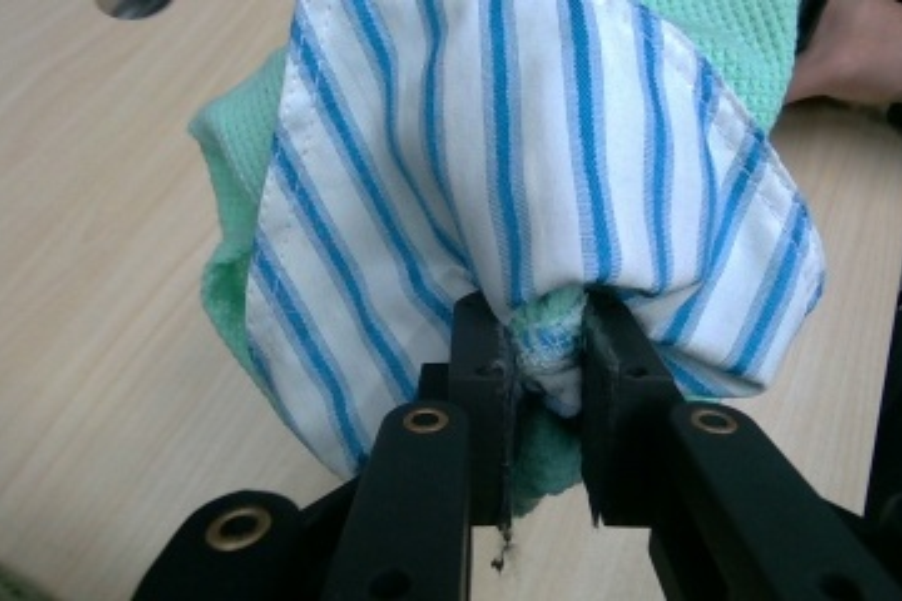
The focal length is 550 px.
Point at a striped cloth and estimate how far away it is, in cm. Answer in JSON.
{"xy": [522, 161], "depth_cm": 8.4}
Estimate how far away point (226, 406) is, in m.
0.26
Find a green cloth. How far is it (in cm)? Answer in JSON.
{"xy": [547, 329], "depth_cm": 9.2}
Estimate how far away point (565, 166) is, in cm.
8.3
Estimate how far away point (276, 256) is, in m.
0.10
